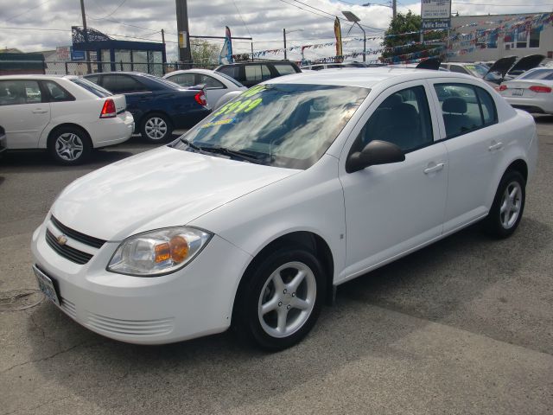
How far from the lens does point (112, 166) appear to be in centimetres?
418

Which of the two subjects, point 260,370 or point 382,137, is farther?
point 382,137

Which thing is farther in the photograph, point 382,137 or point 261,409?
point 382,137

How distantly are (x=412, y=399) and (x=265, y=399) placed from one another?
750 mm

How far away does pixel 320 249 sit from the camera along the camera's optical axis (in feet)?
11.9

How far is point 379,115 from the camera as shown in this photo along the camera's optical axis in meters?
3.98

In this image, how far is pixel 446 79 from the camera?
4.68 metres

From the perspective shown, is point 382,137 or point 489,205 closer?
point 382,137

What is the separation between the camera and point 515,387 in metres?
3.04

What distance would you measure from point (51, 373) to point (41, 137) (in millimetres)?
7111

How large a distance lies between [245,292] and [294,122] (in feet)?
4.64

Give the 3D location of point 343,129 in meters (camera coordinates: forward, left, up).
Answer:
(3.76, -0.44, 0.51)

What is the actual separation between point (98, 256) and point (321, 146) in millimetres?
1544

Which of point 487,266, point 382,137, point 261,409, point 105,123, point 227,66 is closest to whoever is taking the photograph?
point 261,409

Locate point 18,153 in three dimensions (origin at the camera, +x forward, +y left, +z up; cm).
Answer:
(1094, 492, 103)

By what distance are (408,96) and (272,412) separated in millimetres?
2544

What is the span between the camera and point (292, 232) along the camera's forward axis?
332 centimetres

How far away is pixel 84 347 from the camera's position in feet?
11.4

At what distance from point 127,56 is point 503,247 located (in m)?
25.3

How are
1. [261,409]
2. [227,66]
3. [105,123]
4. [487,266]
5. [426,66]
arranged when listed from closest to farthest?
[261,409], [487,266], [426,66], [105,123], [227,66]

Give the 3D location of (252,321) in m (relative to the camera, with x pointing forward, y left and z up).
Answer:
(3.20, 0.13, -0.63)

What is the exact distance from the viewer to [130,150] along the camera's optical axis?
438 inches

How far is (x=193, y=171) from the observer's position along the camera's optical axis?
3703 millimetres
